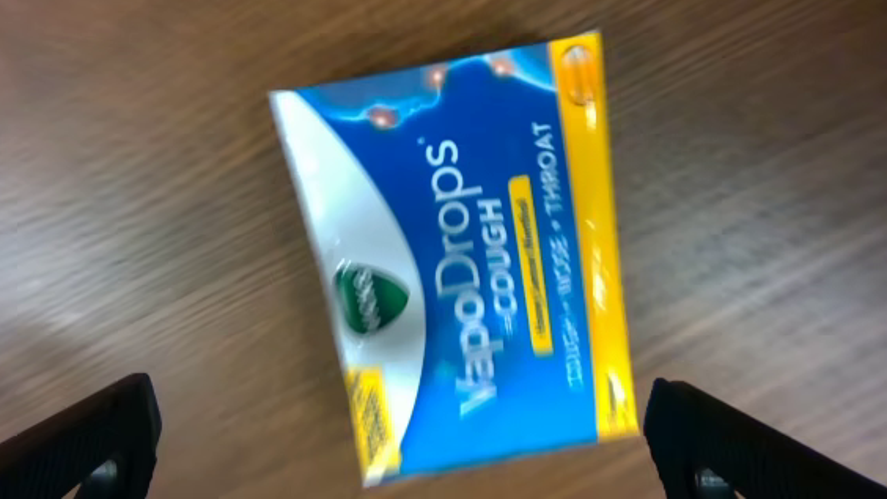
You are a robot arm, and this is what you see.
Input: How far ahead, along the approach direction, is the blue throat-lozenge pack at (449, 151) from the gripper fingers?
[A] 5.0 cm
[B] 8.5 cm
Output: A
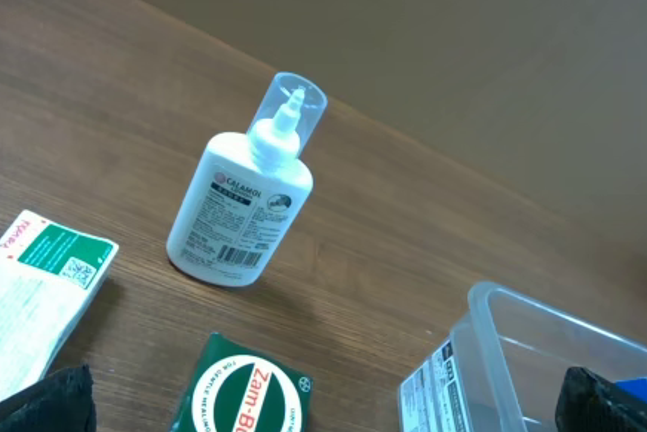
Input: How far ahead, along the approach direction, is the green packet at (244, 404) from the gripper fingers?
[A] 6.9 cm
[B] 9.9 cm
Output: B
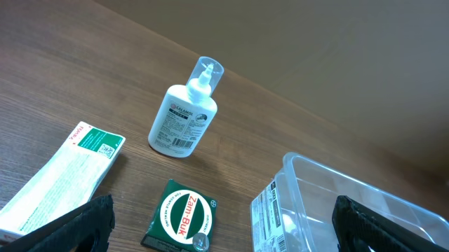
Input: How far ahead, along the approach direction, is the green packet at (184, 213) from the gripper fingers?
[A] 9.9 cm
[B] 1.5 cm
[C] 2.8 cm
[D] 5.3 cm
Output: A
